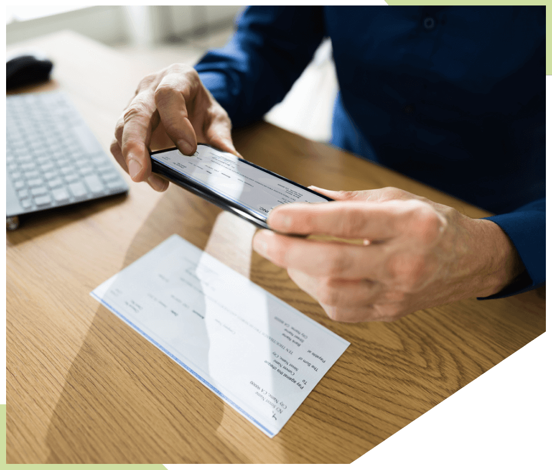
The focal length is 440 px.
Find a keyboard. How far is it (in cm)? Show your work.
Position in the image: (51, 157)
Endpoints: (17, 95), (77, 202)
Apparent size = sqrt((77 - 17)**2 + (202 - 95)**2) = 123 px
Real size ~ 11.2 cm
Depth = focal length * real size / apparent size = 440 * 11.2 / 123 = 40.1 cm
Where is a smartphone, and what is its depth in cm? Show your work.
Position in the image: (231, 182)
Endpoints: (151, 158), (332, 200)
Apparent size = sqrt((332 - 151)**2 + (200 - 158)**2) = 186 px
Real size ~ 12.4 cm
Depth = focal length * real size / apparent size = 440 * 12.4 / 186 = 29.3 cm
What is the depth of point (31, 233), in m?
0.349
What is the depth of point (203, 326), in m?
0.297
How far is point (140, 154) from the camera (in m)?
0.301
